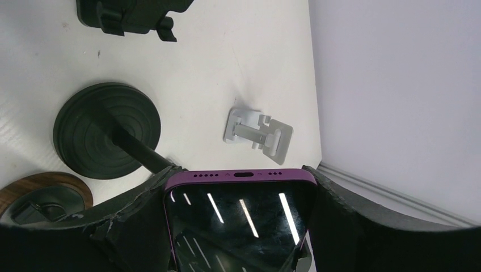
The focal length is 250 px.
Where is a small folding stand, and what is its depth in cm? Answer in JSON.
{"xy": [258, 130], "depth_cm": 41.4}
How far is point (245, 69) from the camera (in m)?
0.445
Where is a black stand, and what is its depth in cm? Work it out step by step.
Pixel: (105, 136)
Endpoints: (104, 83), (115, 177)
Apparent size = √((115 - 104)² + (177 - 83)²) = 95 px
Actual size ≈ 10.9 cm
Distance = focal length × actual size / apparent size = 250 × 10.9 / 95 = 28.7 cm
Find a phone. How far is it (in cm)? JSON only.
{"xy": [241, 221], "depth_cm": 10.6}
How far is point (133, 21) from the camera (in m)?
0.212
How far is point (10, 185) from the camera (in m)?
0.221
